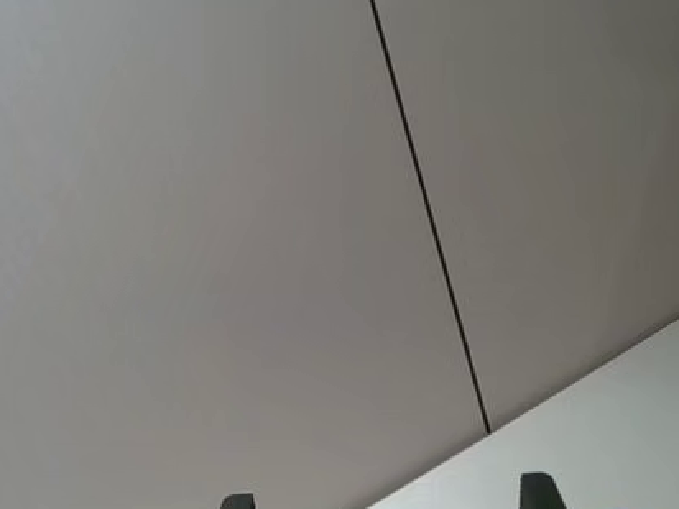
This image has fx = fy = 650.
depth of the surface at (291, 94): 49.3 cm
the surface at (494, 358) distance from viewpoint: 60.0 cm
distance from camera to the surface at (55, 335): 44.1 cm
